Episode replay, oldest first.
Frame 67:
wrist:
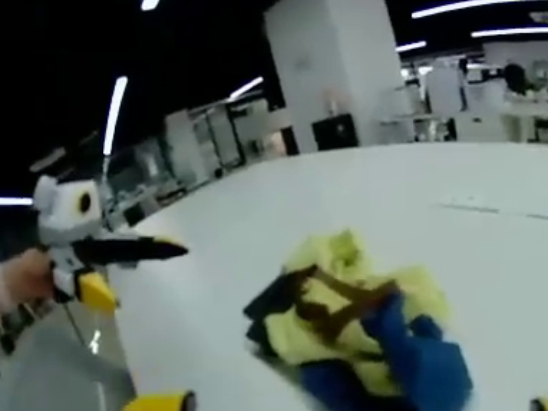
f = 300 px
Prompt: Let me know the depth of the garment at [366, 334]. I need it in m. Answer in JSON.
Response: {"result_m": 0.192}

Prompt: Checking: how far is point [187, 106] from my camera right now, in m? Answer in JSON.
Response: {"result_m": 5.972}

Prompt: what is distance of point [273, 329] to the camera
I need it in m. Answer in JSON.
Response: {"result_m": 0.285}

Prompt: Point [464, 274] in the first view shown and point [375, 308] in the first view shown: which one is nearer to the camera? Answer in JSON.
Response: {"result": "point [375, 308] in the first view shown"}

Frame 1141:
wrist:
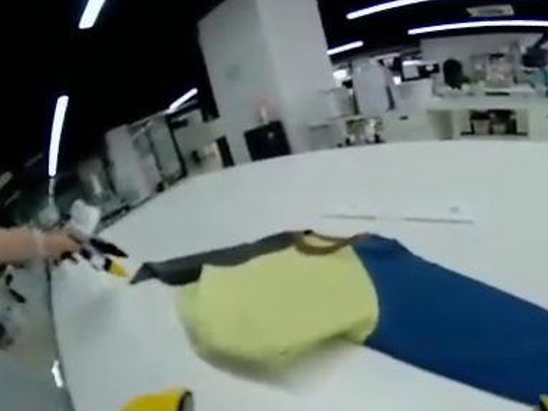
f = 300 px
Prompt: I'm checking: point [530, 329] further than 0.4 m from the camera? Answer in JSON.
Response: {"result": false}

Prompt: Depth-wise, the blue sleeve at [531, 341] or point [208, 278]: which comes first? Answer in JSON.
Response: {"result": "blue sleeve at [531, 341]"}

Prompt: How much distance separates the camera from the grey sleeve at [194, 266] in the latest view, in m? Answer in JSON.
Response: {"result_m": 0.597}

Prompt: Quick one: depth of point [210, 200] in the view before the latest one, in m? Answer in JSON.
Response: {"result_m": 1.366}

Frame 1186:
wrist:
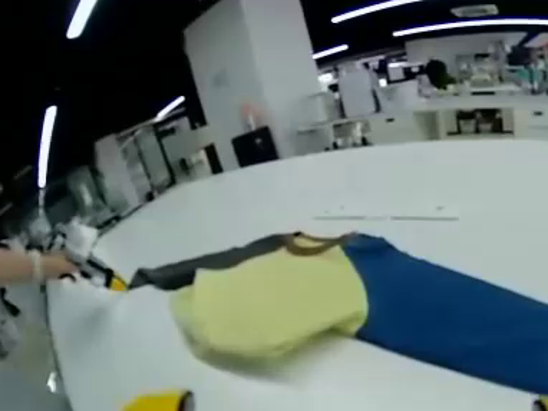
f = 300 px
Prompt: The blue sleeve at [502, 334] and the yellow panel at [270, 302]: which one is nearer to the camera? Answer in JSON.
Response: {"result": "blue sleeve"}

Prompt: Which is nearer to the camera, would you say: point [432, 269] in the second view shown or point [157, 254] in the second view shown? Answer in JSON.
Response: {"result": "point [432, 269] in the second view shown"}

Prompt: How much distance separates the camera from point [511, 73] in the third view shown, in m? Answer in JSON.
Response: {"result_m": 3.905}

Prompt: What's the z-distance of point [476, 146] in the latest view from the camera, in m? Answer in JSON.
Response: {"result_m": 0.751}

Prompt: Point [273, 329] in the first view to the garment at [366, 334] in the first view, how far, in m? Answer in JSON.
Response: {"result_m": 0.118}

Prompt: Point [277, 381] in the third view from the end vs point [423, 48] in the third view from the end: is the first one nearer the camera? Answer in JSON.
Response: {"result": true}

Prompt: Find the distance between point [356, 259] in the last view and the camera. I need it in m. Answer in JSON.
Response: {"result_m": 0.409}

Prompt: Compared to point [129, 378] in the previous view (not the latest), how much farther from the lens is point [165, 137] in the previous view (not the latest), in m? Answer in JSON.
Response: {"result_m": 5.794}

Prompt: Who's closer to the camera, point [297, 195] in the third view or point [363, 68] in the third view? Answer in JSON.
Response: {"result": "point [297, 195] in the third view"}

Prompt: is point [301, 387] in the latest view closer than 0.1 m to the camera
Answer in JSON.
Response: {"result": false}

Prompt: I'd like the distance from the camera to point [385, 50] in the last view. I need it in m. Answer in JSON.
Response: {"result_m": 5.664}

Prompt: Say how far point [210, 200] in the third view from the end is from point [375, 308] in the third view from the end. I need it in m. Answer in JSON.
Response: {"result_m": 1.223}

